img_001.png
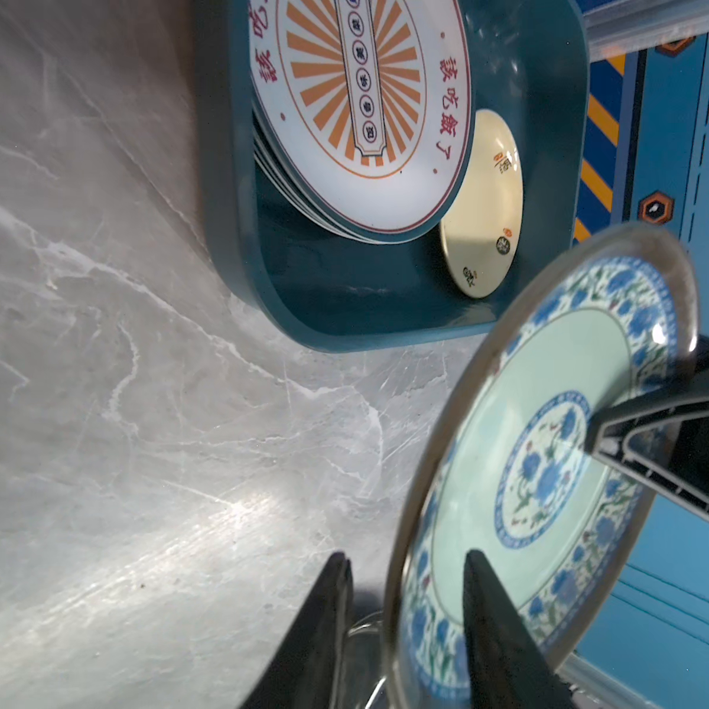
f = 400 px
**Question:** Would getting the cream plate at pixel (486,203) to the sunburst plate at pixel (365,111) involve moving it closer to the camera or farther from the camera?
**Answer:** closer

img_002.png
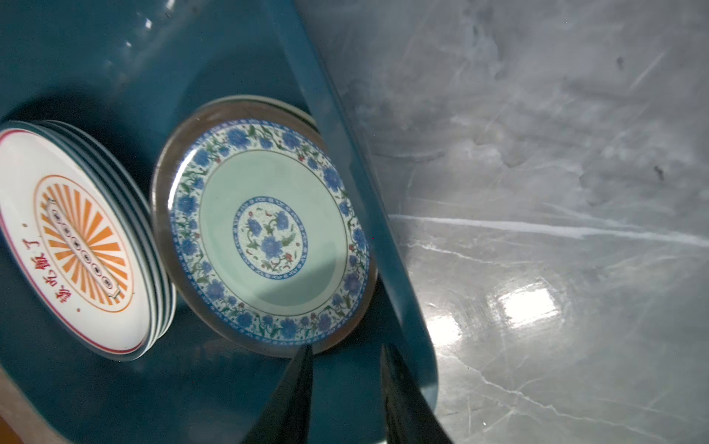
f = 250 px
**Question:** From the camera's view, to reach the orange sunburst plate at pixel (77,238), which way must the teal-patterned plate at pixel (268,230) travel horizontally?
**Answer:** left

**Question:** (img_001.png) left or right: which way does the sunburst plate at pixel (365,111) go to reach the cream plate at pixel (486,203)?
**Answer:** right

